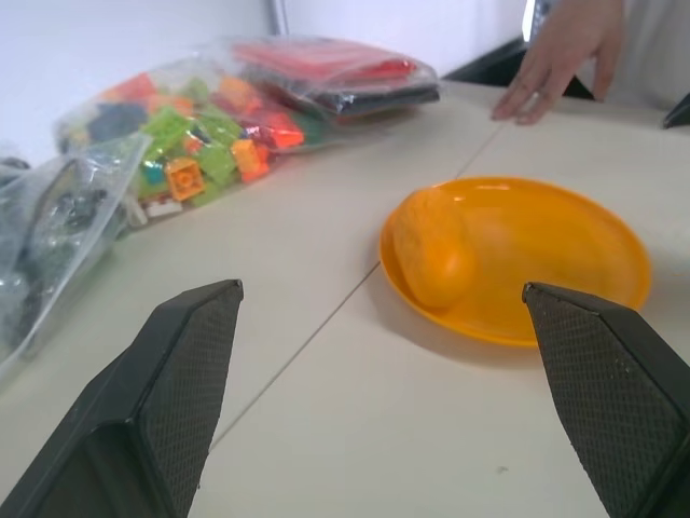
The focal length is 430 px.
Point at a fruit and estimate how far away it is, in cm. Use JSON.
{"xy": [432, 253], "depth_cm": 28.5}
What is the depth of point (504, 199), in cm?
39.6
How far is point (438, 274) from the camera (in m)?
0.28
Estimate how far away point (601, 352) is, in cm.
7.4
